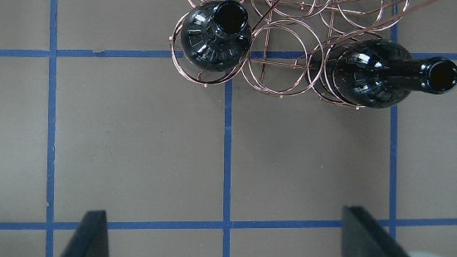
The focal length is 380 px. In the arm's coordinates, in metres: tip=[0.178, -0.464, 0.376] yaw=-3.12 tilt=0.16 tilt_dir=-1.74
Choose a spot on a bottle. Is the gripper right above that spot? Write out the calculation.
Bottle: at (216, 29)
Going straight down, the gripper lands at: (195, 133)
Error right in the picture ≈ 0.010 m
Error up in the picture ≈ 0.101 m
Picture right, in the arm's axes = (cos(yaw), sin(yaw)) = (cos(-3.12), sin(-3.12)) = (-1.000, -0.022)
Picture up, in the arm's axes = (-sin(yaw), cos(yaw)) = (0.022, -1.000)
Move = error right · picture right + error up · picture up = 0.010 · (-1.000, -0.022) + 0.101 · (0.022, -1.000) = (-0.008, -0.101) m
Target = tip + move = (0.178, -0.464) + (-0.008, -0.101) = (0.170, -0.565) m
Distance to move = √((-0.008)² + (-0.101)²) = 0.101 m
Lined up (within 0.02 m)? 0.101 ≥ 0.02, so no
